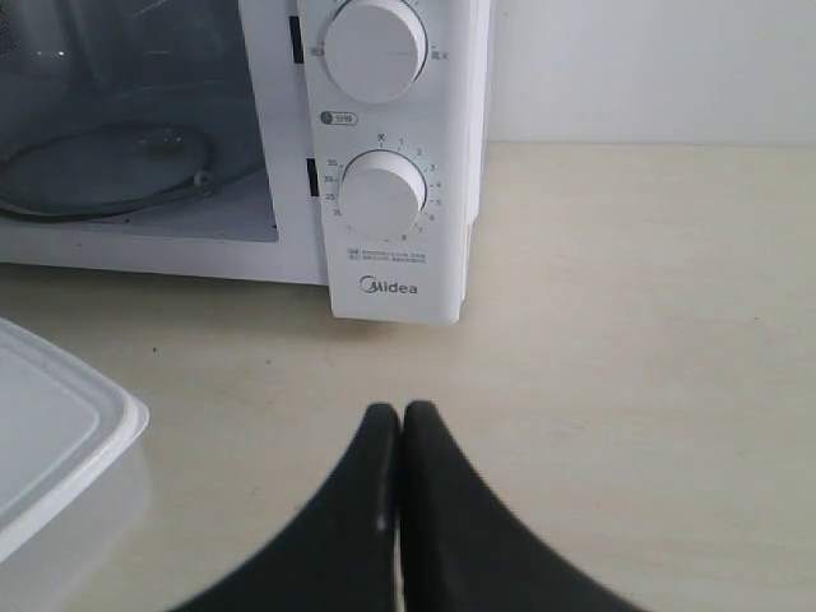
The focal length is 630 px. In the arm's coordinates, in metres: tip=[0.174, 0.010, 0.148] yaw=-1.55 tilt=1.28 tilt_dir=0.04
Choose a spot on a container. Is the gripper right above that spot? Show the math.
Container: pixel (51, 446)
Spot straight below the gripper: below the image
Offset right in the image ~ -0.158 m
Offset up in the image ~ 0.100 m
Image right, in the arm's axes = (cos(yaw), sin(yaw)) = (cos(-1.55), sin(-1.55)) = (0.021, -1.000)
Image up, in the arm's axes = (-sin(yaw), cos(yaw)) = (1.000, 0.021)
Move = offset right * image right + offset up * image up = -0.158 * (0.021, -1.000) + 0.100 * (1.000, 0.021) = (0.097, 0.160) m
New position = tip + move = (0.174, 0.010) + (0.097, 0.160) = (0.271, 0.170) m
Length of the move = sqrt(0.097**2 + 0.160**2) = 0.187 m
Lined up (within 0.02 m)? 0.187 >= 0.02, so no
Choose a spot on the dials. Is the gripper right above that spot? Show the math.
Dials: pixel (384, 191)
Spot straight below the gripper: below the image
Offset right in the image ~ -0.011 m
Offset up in the image ~ 0.204 m
Image right, in the arm's axes = (cos(yaw), sin(yaw)) = (cos(-1.55), sin(-1.55)) = (0.021, -1.000)
Image up, in the arm's axes = (-sin(yaw), cos(yaw)) = (1.000, 0.021)
Move = offset right * image right + offset up * image up = -0.011 * (0.021, -1.000) + 0.204 * (1.000, 0.021) = (0.204, 0.015) m
New position = tip + move = (0.174, 0.010) + (0.204, 0.015) = (0.378, 0.025) m
Length of the move = sqrt(0.204**2 + 0.015**2) = 0.205 m
Lined up (within 0.02 m)? 0.205 >= 0.02, so no
